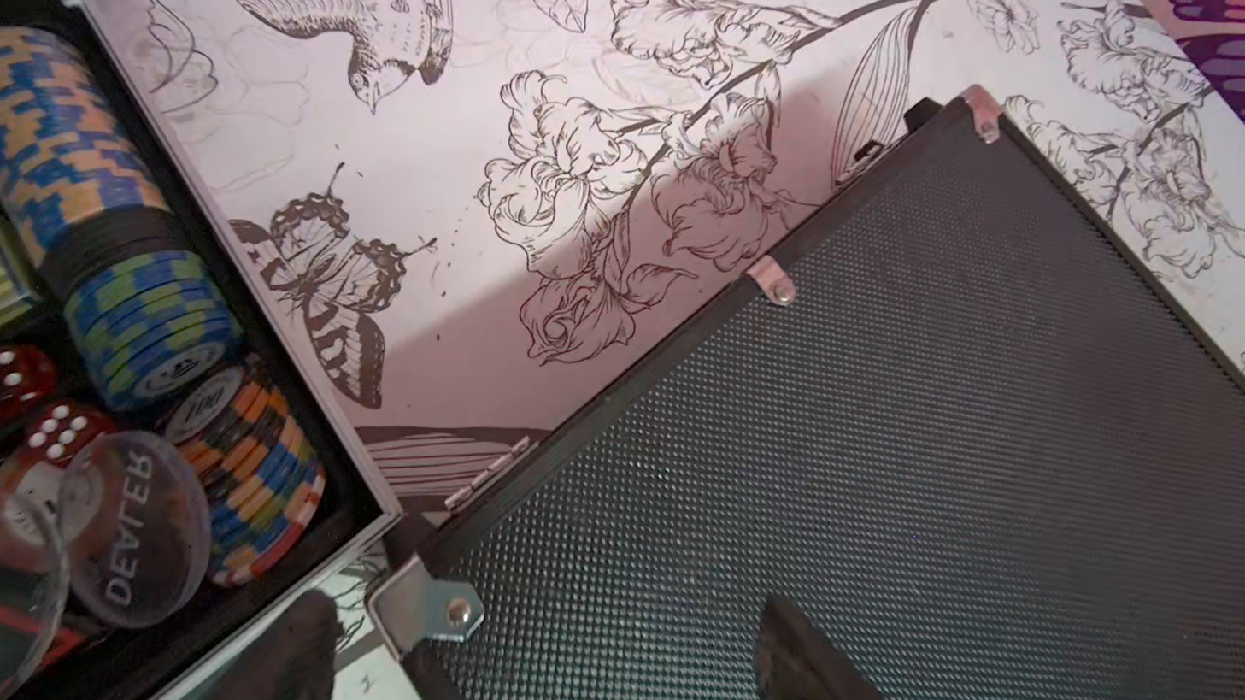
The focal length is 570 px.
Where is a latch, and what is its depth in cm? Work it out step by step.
Position in the image: (418, 607)
Edge pixels: (392, 574), (453, 642)
Span in the image = sqrt((453 - 392)^2 + (642 - 574)^2) = 91 px
Real span ≈ 2.1 cm
Distance = focal length * real span / span in the image = 570 * 2.1 / 91 = 13.2 cm
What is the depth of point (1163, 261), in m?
0.329
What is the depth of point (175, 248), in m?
0.174
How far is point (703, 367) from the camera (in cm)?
17.9
